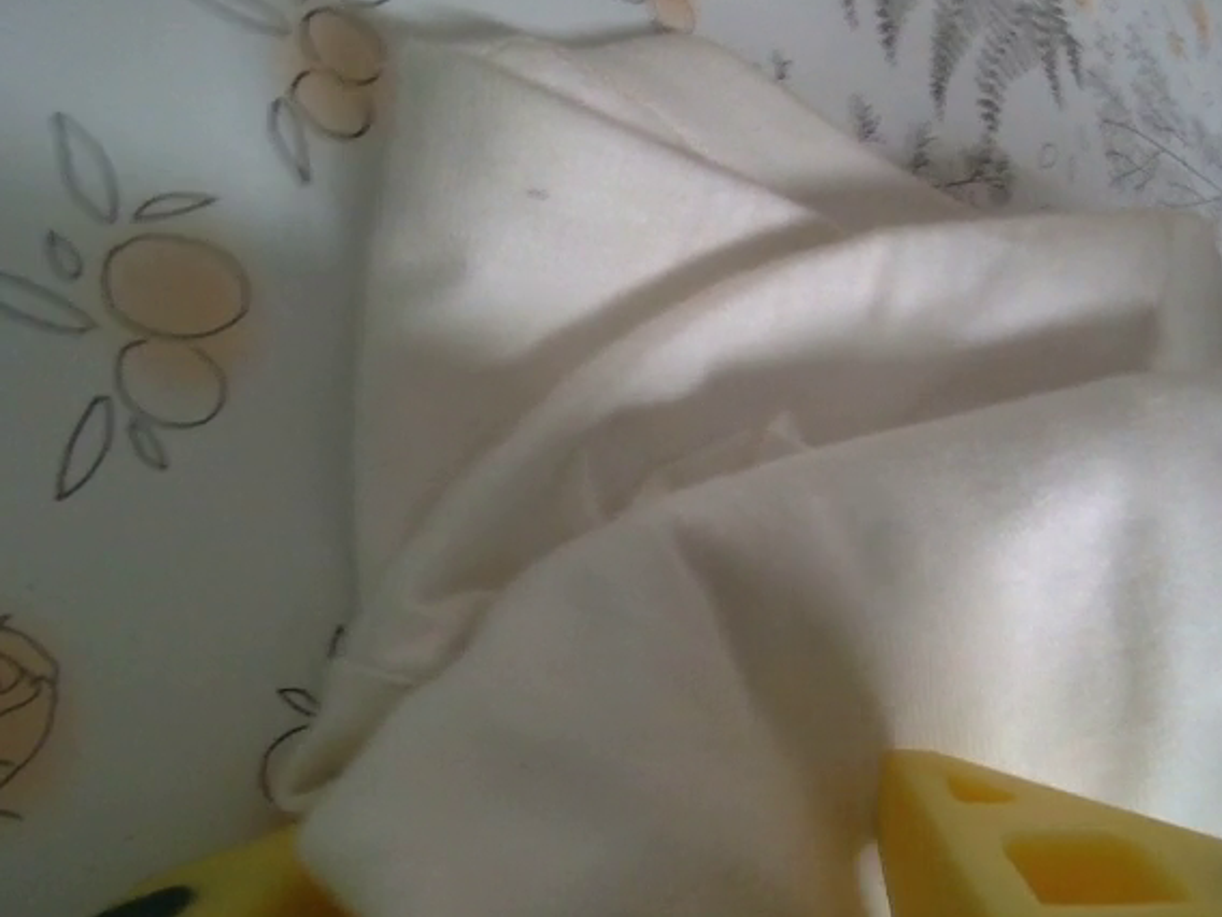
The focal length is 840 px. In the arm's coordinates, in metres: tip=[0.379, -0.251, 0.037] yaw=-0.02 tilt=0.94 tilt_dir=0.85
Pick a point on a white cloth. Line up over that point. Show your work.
White cloth: pixel (777, 470)
Where the gripper would land: (711, 790)
Error right in the image ≈ 0.001 m
Error up in the image ≈ 0.035 m
Image right, in the arm's axes = (cos(yaw), sin(yaw)) = (cos(-0.02), sin(-0.02)) = (1.000, -0.020)
Image up, in the arm's axes = (-sin(yaw), cos(yaw)) = (0.020, 1.000)
Move = error right × image right + error up × image up = 0.001 × (1.000, -0.020) + 0.035 × (0.020, 1.000) = (0.002, 0.035) m
Target = tip + move = (0.379, -0.251) + (0.002, 0.035) = (0.381, -0.216) m
Length of the move = √(0.002² + 0.035²) = 0.035 m
Already lined up (within 0.02 m)? 0.035 ≥ 0.02, so no
